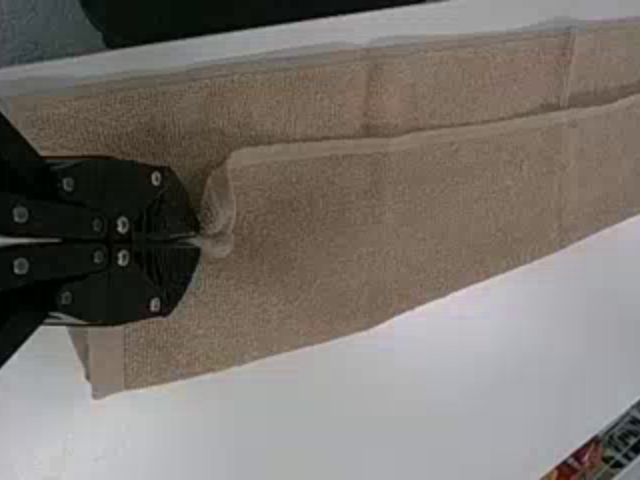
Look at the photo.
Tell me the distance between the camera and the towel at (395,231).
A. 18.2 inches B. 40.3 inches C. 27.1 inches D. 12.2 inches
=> D.
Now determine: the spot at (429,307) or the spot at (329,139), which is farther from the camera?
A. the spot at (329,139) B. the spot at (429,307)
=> B.
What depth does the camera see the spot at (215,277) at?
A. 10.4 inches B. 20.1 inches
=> A.
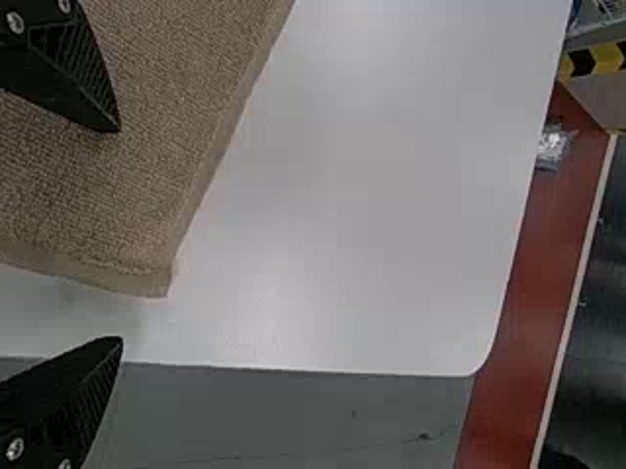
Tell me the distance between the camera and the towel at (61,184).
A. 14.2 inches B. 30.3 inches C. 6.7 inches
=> C.
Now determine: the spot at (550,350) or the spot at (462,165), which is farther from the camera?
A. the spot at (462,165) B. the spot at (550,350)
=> B.
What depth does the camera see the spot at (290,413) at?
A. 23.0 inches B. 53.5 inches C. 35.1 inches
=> B.
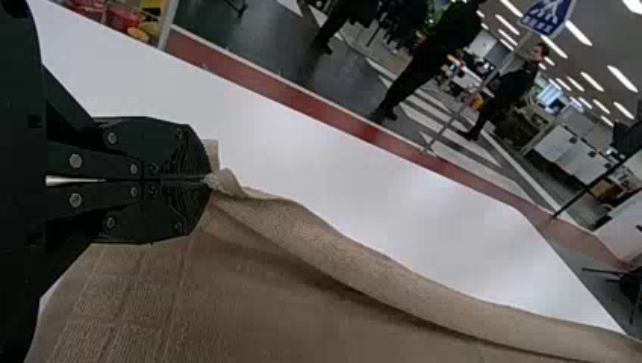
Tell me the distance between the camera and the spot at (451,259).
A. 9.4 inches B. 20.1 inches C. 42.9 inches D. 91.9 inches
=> B.
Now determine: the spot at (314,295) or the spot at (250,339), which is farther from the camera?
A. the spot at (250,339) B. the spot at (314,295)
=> B.
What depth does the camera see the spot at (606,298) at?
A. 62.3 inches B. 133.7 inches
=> B.
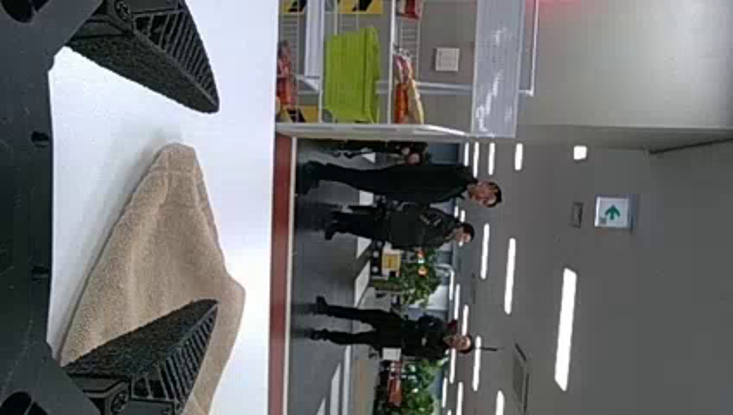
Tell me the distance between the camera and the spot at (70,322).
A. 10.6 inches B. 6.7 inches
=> A.
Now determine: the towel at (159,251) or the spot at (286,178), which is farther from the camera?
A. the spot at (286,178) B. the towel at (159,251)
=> A.
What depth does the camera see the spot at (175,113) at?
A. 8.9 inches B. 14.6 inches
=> B.
